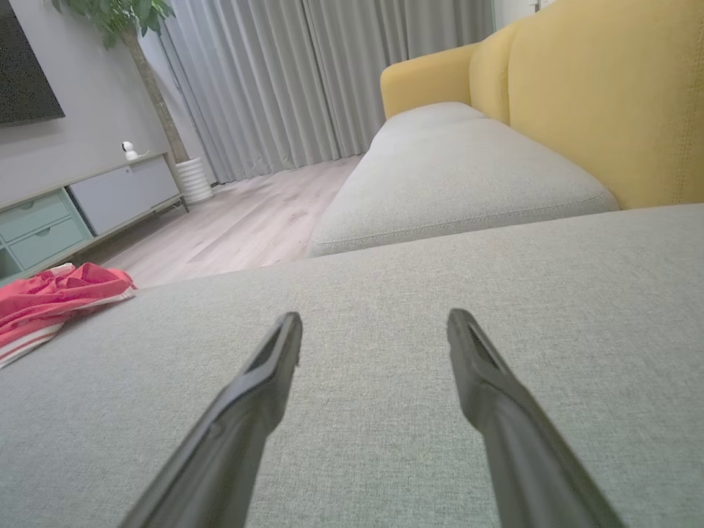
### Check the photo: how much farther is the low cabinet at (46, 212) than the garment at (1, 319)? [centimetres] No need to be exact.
154 cm

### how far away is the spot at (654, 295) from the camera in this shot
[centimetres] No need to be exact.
25 cm

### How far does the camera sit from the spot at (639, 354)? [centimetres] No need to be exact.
20 cm

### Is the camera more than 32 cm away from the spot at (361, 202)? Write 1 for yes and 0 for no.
1

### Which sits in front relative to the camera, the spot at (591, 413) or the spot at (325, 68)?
the spot at (591, 413)

